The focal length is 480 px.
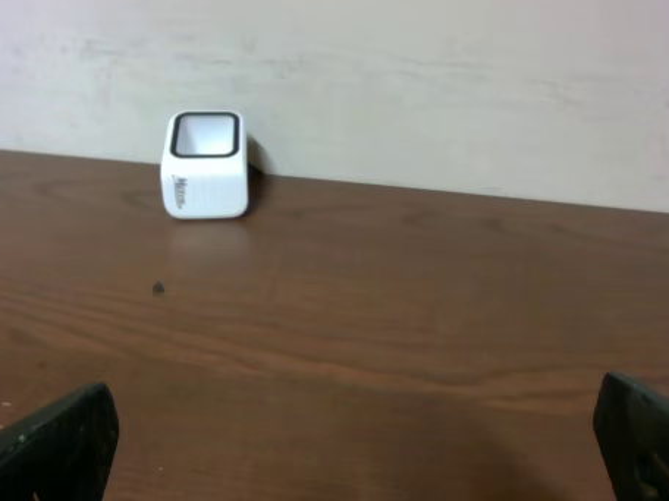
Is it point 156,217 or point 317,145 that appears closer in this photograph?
point 156,217

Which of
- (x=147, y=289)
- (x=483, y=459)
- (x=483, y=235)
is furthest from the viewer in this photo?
(x=483, y=235)

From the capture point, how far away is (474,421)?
30.0 centimetres

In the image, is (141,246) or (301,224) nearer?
(141,246)

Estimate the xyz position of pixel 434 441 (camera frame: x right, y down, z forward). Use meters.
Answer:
(0.061, 0.116, 0.287)

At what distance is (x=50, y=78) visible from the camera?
1.976 feet

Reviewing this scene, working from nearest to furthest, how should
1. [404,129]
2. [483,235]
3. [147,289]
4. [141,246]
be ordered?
1. [147,289]
2. [141,246]
3. [483,235]
4. [404,129]

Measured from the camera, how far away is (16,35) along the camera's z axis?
583 mm

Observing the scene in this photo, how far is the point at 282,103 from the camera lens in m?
0.56

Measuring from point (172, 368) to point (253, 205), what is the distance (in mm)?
256

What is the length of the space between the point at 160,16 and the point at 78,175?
0.727 ft

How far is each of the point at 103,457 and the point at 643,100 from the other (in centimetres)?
57.8

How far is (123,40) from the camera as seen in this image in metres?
0.56

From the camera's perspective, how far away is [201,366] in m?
0.33

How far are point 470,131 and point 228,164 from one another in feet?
0.90

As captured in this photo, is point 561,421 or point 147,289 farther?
point 147,289

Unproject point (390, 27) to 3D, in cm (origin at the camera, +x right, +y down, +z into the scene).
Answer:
(6.0, -23.7, 49.9)

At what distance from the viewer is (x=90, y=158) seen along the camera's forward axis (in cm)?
65.4

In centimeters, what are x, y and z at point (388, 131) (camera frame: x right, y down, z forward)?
(6.3, -14.0, 55.6)

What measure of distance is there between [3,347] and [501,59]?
0.52 metres

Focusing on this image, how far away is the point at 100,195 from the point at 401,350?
1.331ft

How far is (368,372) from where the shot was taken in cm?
33.4

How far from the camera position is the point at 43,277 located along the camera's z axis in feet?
1.37
